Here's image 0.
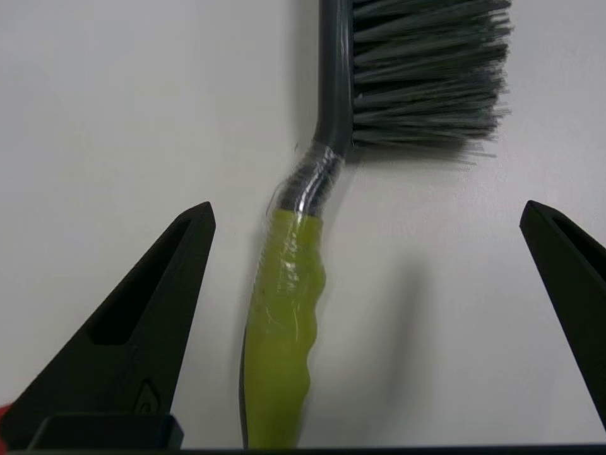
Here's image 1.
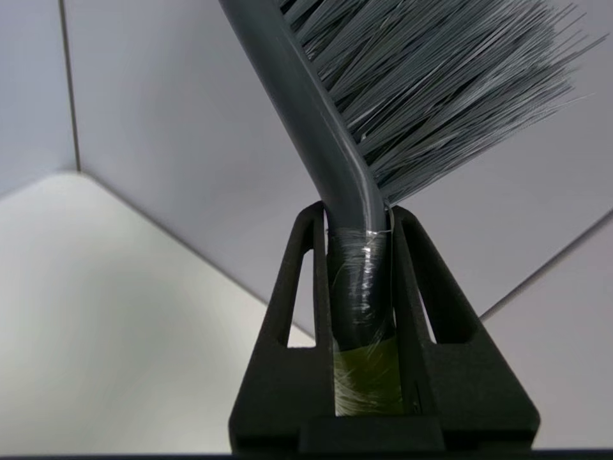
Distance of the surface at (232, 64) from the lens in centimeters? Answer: 29.9
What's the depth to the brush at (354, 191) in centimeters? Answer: 11.2
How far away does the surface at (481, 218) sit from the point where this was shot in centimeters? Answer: 31.0
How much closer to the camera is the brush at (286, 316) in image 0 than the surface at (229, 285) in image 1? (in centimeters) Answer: 27.4
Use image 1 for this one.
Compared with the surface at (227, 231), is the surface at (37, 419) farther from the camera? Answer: no
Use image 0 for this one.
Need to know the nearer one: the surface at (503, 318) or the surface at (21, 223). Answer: surface at (503, 318)
